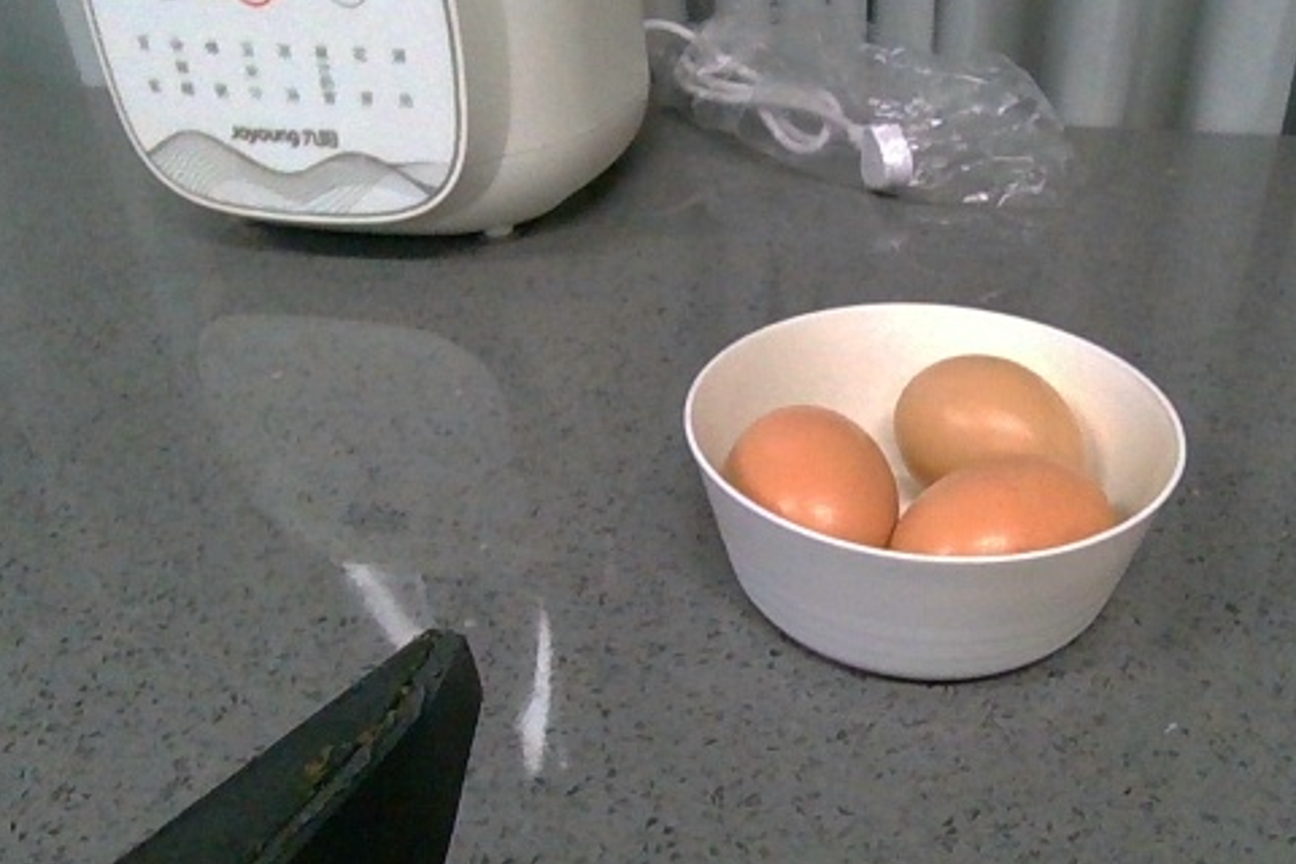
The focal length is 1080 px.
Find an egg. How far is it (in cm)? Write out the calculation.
Position in the image: (800, 463)
Opposite edges: (743, 431), (898, 508)
Size in the image = sqrt((898 - 743)^2 + (508 - 431)^2) = 173 px
Actual size: about 4.2 cm
Distance from the camera = focal length * actual size / size in the image = 1080 * 4.2 / 173 = 26.2 cm
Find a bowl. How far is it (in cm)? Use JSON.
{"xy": [878, 611], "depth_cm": 22.8}
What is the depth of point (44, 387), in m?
0.36
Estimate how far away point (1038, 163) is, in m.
0.53
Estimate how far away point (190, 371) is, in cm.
37.4
